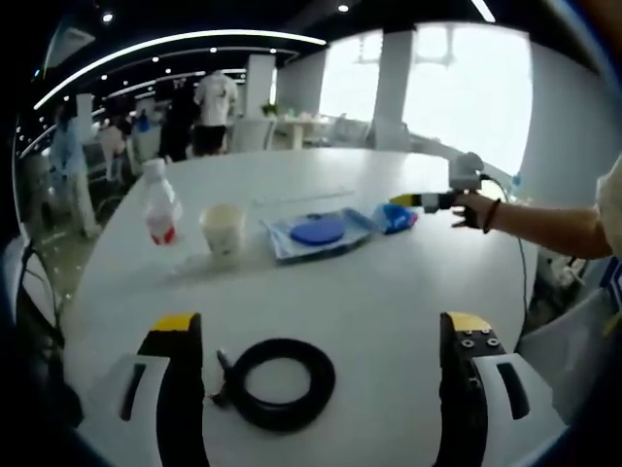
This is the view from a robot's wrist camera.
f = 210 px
Prompt: Of the point at [250, 369] and the point at [439, 292], which lies nearer to the camera?
[A] the point at [439, 292]
[B] the point at [250, 369]
Response: B

Prompt: How far does the point at [467, 333] lie from the point of view of this shot?
[A] 19 centimeters
[B] 11 centimeters
[C] 4 centimeters
[D] 7 centimeters
Response: D

Prompt: How far does the camera sit from the point at [297, 161]?
[A] 47 centimeters
[B] 26 centimeters
[C] 86 centimeters
[D] 14 centimeters
Response: C

Prompt: Hey, which is nearer the camera, the point at [419, 364] or the point at [144, 224]?
[A] the point at [419, 364]
[B] the point at [144, 224]
Response: A

Prompt: What distance is there between the point at [266, 65] and the point at [419, 364]?
[A] 612 centimeters
[B] 393 centimeters
Response: A

